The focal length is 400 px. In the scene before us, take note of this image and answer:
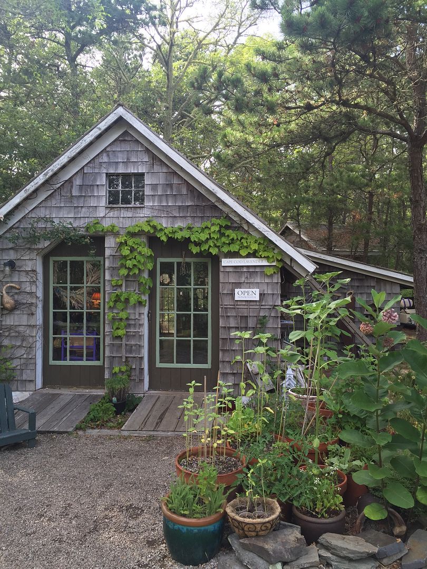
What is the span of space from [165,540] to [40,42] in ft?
63.6

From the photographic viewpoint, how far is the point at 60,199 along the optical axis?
252 inches

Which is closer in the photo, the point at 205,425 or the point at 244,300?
the point at 205,425

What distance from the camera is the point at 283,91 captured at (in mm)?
7980

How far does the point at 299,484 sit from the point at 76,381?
4.74m

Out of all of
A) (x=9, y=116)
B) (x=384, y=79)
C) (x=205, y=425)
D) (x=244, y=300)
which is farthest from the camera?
(x=9, y=116)

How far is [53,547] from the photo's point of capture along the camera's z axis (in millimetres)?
2959

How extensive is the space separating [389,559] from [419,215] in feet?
25.7

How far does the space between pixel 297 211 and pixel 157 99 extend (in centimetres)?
853

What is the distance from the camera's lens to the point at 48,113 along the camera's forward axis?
46.6 ft

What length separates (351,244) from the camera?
43.9ft

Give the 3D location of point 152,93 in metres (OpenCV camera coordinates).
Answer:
(-2.52, -7.90, 16.64)

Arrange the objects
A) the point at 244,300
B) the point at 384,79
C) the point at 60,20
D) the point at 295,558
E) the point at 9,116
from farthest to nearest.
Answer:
1. the point at 60,20
2. the point at 9,116
3. the point at 384,79
4. the point at 244,300
5. the point at 295,558

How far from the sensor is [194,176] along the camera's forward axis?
6.04 metres

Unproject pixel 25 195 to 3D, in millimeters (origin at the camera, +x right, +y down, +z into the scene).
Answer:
(-2869, -1360, 6129)

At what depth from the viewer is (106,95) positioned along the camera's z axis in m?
17.3

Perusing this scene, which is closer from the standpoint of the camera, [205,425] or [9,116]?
[205,425]

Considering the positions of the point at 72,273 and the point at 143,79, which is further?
the point at 143,79

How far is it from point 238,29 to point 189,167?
15.9 m

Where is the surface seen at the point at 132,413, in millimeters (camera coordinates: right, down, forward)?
(-1127, 1802, 5605)

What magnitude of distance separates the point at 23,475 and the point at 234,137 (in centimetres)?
774

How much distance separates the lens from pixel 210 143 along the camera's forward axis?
1695cm

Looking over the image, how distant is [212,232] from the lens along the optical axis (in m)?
6.11
